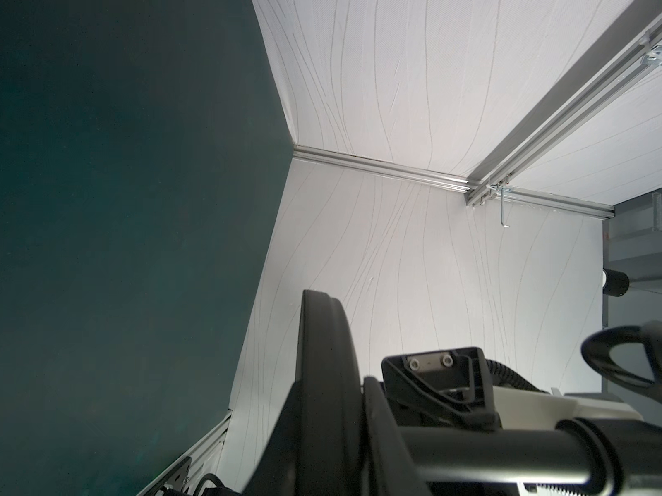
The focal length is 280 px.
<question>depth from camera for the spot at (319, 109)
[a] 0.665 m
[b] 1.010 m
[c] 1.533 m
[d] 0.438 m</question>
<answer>[a] 0.665 m</answer>
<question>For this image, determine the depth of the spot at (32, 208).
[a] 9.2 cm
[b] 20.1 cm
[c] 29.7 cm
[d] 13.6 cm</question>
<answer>[b] 20.1 cm</answer>
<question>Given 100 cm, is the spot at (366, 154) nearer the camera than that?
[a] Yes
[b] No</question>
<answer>[a] Yes</answer>
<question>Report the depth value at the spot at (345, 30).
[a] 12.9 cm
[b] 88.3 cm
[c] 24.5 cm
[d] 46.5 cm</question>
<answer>[d] 46.5 cm</answer>
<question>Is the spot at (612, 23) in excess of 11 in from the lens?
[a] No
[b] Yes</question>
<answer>[b] Yes</answer>
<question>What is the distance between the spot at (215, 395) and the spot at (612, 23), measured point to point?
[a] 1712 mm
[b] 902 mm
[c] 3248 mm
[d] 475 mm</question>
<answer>[b] 902 mm</answer>
